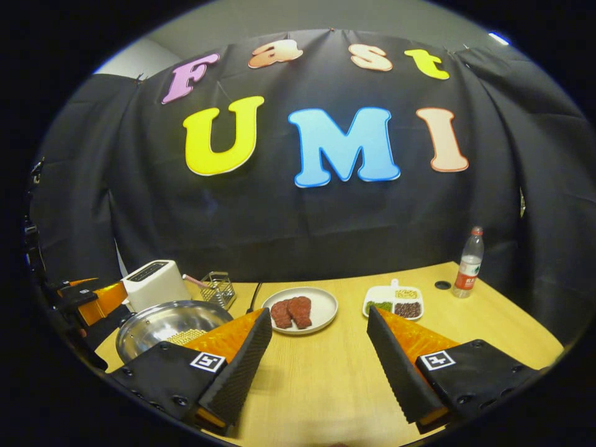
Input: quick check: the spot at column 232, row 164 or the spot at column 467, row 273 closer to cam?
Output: the spot at column 467, row 273
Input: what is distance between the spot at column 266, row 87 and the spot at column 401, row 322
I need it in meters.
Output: ~0.831 m
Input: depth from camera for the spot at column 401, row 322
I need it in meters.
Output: ~0.101 m
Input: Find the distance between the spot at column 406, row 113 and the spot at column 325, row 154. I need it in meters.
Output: ~0.370 m
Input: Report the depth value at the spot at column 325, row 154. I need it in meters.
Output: ~0.605 m
